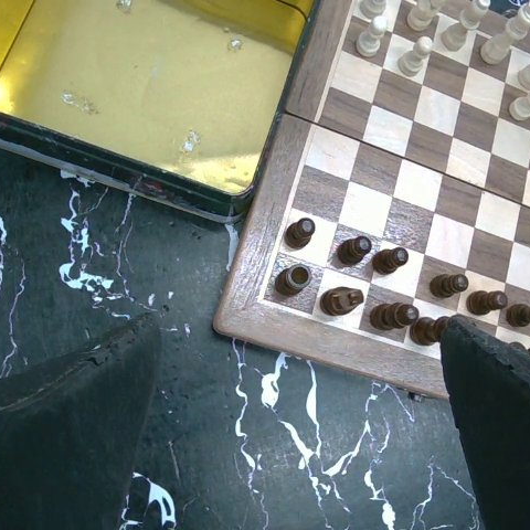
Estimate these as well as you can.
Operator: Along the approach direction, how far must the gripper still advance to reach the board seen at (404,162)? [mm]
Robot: About 175 millimeters.
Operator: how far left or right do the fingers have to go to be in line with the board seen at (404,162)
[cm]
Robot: Looks like 6.7 centimeters to the right.
